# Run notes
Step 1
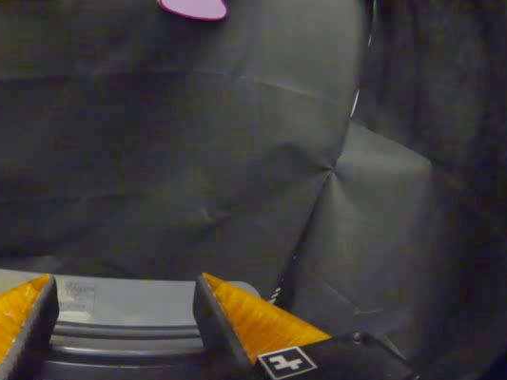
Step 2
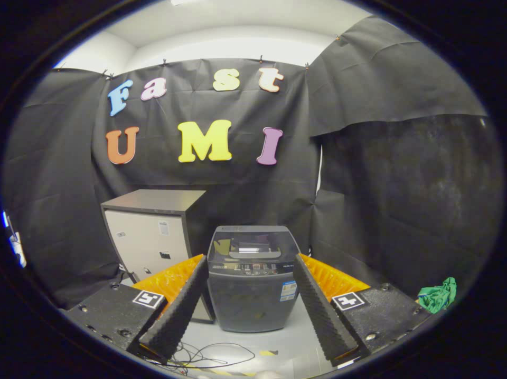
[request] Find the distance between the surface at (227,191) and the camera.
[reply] about 114.4 cm
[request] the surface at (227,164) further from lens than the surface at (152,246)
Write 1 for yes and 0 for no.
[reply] 1
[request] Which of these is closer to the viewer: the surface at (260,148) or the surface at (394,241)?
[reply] the surface at (394,241)
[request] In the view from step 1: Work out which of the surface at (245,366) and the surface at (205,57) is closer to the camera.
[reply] the surface at (245,366)
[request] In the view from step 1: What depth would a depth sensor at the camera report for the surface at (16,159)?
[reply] about 44.5 cm
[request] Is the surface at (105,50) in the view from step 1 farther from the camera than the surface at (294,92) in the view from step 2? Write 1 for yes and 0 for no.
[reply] 0
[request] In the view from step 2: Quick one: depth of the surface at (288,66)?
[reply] about 96.1 cm
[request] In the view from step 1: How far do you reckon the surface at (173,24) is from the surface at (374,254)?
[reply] about 63.0 cm
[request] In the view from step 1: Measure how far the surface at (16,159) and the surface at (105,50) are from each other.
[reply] about 29.5 cm
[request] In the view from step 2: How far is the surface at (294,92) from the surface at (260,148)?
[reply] about 55.8 cm
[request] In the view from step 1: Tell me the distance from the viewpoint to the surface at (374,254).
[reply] about 60.3 cm
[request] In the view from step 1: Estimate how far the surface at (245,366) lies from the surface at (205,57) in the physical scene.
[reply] about 52.3 cm
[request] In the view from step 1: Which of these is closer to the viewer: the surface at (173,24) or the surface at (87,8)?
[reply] the surface at (87,8)
